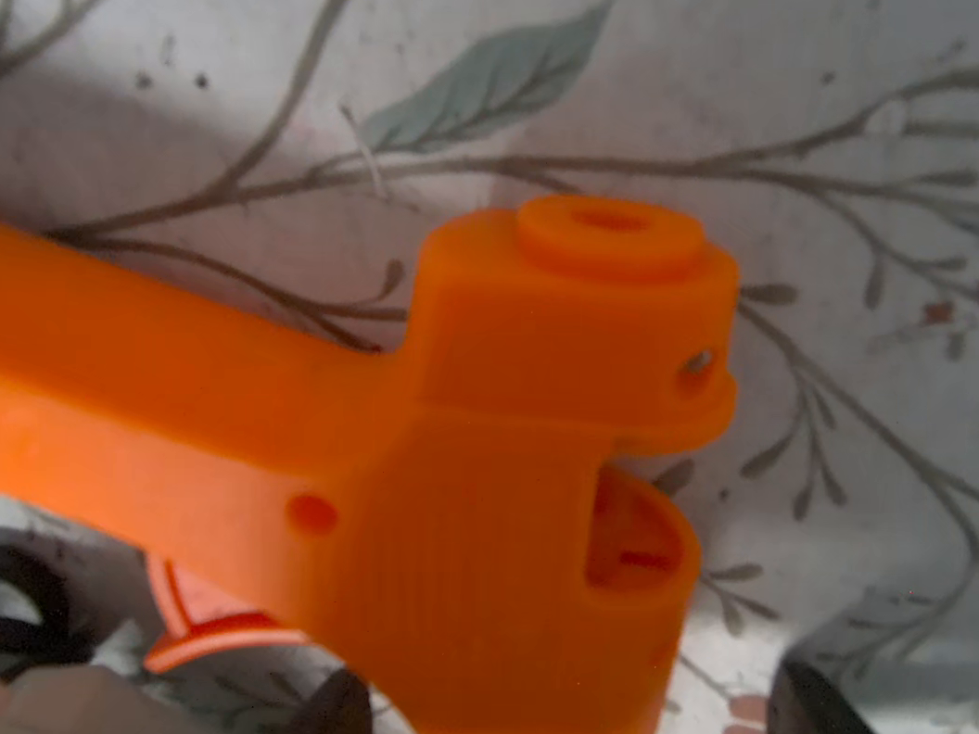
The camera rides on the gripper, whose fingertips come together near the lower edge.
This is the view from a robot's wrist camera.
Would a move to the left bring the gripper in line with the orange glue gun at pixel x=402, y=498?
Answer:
yes
